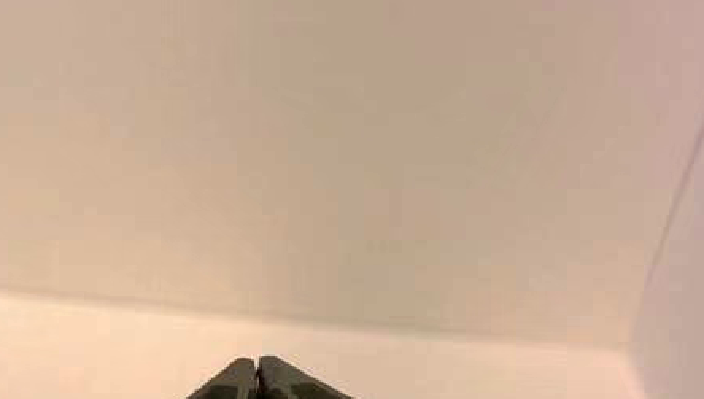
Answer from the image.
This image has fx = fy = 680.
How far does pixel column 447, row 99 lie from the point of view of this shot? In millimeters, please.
580 mm
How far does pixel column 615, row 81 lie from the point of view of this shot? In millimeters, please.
575 mm
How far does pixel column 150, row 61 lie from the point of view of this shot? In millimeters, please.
564 mm
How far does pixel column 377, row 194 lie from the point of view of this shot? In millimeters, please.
620 mm
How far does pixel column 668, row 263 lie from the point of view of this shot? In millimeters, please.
636 mm
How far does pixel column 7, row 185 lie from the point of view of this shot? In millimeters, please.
620 mm
